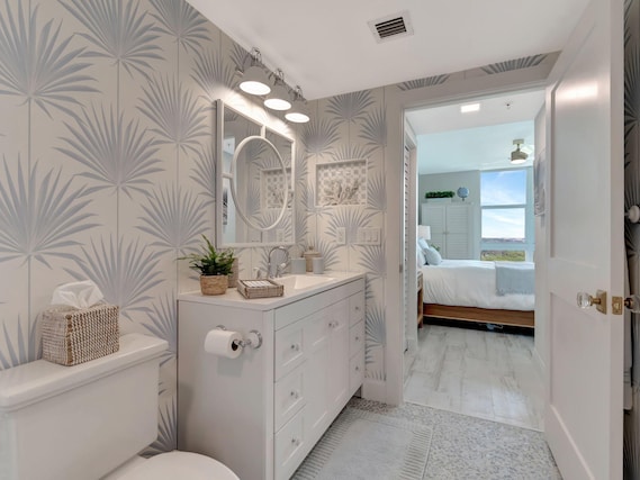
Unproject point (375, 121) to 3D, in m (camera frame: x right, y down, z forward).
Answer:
(0.40, -0.87, 2.26)

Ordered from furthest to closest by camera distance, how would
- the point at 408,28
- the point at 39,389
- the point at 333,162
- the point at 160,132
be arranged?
the point at 333,162, the point at 408,28, the point at 160,132, the point at 39,389

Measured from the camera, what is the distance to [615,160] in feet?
3.24

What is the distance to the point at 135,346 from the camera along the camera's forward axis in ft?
3.47

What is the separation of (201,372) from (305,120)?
5.71 ft

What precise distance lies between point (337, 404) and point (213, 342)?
1.03m

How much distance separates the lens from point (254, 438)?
124 centimetres

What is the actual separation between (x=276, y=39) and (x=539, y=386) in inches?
121

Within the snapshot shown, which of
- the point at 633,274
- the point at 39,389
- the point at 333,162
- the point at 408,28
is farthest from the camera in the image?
the point at 333,162

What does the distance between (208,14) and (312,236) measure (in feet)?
5.05

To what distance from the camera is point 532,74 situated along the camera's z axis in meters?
1.84

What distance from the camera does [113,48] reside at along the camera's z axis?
117cm

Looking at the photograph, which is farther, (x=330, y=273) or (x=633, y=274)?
(x=330, y=273)

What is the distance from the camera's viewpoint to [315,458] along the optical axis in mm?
1631

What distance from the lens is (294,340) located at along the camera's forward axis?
4.59 feet

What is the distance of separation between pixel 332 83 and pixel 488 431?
249 cm

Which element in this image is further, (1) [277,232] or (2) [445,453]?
(1) [277,232]

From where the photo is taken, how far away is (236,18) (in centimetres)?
160

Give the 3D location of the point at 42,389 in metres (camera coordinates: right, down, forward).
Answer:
(-0.71, 0.38, 0.79)

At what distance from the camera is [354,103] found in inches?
91.8

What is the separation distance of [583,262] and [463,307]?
2.85m

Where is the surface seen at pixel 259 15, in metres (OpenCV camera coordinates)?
(-0.31, -1.14, 1.57)

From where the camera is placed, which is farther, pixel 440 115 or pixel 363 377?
pixel 440 115
